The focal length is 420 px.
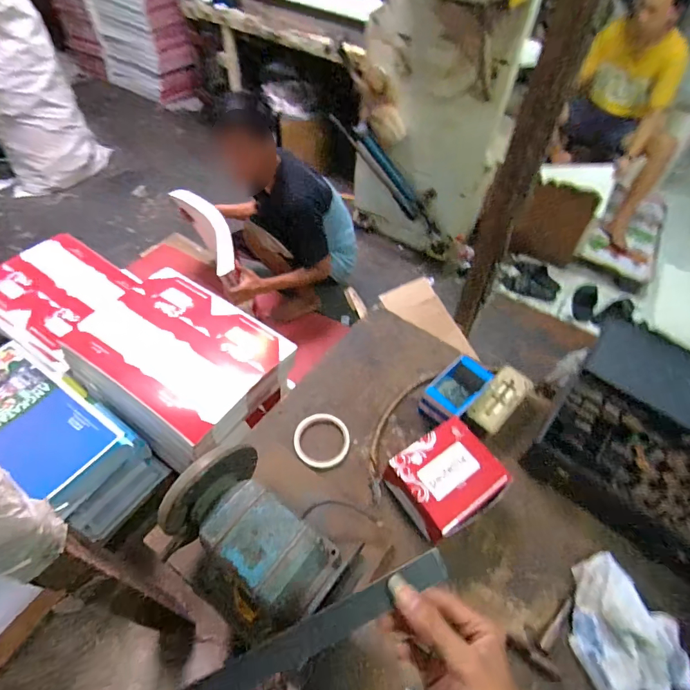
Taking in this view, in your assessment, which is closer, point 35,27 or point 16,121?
point 35,27

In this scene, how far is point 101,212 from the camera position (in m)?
2.37

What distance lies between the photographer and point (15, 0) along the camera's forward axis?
1774mm

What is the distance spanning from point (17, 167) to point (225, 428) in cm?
215.3

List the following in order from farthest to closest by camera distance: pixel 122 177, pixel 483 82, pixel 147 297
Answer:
1. pixel 122 177
2. pixel 483 82
3. pixel 147 297

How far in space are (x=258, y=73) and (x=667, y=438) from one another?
2.61 metres

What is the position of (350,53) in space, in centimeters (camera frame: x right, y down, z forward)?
(2.4, -129.2, 183.9)

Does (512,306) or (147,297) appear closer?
(147,297)

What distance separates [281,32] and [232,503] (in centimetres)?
238.2

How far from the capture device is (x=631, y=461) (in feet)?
2.15

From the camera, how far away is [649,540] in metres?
0.59

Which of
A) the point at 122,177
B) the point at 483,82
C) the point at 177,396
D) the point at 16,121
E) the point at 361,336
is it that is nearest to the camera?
the point at 361,336

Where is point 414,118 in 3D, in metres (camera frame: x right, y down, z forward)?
(0.308, -1.011, 1.852)

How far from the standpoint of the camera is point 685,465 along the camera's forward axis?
66.7cm

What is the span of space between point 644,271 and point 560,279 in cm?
43.3

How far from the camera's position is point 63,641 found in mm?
1097

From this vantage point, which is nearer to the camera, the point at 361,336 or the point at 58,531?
the point at 58,531

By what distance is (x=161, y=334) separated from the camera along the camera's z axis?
3.965 ft

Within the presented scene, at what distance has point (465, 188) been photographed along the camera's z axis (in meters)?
1.93

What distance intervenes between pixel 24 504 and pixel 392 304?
0.89m

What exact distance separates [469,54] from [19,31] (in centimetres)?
195.3

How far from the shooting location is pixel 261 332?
49.62 inches

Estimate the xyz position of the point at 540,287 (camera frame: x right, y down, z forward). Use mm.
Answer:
(1060, -312, 2248)
